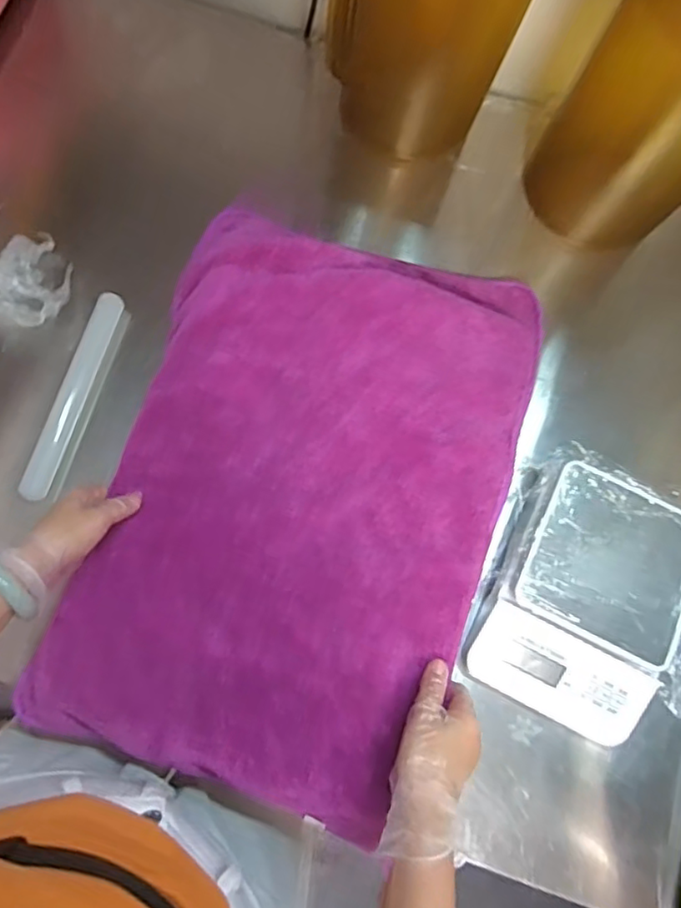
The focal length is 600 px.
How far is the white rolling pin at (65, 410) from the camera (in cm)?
60.1
